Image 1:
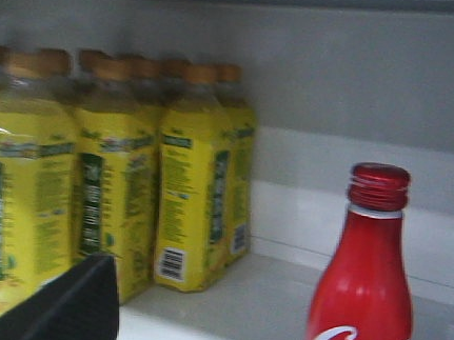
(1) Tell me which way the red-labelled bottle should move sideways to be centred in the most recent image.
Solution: Left
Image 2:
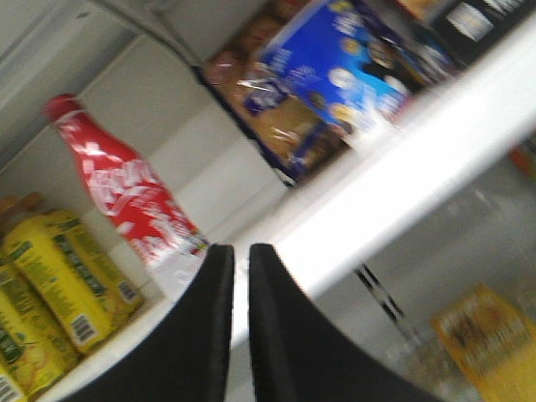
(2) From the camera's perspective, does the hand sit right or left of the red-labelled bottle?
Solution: Right
